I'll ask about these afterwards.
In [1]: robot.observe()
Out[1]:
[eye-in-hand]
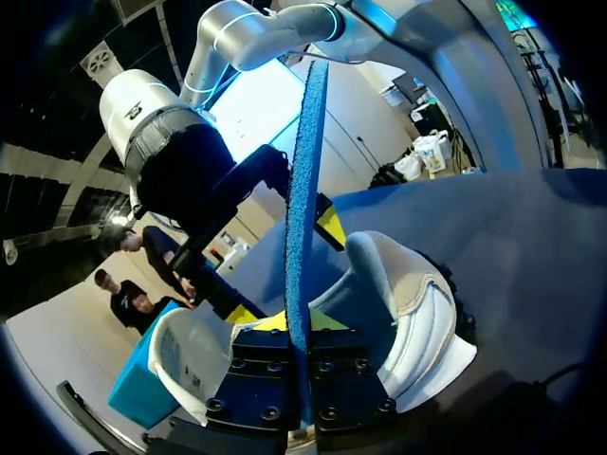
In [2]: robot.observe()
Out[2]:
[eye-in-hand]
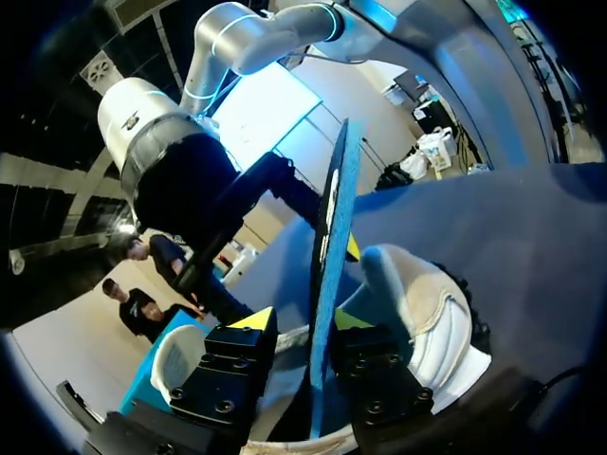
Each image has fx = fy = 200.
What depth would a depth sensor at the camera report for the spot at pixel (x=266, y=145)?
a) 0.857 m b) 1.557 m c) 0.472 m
b
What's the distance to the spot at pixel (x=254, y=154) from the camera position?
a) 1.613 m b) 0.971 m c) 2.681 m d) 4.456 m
a
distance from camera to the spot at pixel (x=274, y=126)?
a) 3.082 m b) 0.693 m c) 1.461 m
c
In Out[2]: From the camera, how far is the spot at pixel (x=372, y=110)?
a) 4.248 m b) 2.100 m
b
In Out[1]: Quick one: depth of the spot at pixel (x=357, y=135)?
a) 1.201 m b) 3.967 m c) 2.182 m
c
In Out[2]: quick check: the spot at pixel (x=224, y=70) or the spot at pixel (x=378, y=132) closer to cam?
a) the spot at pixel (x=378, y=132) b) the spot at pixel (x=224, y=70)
b
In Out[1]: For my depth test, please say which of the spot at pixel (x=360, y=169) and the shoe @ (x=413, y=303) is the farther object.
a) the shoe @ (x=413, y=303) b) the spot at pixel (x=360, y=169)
b
